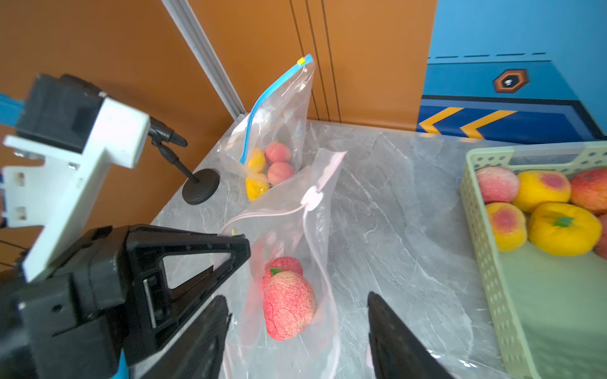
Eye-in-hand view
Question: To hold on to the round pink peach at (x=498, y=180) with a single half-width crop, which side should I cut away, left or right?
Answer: left

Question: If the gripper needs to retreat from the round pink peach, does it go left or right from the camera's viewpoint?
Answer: left

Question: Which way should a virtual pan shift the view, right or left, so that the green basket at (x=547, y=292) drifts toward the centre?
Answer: right

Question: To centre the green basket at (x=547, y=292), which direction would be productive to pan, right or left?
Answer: right

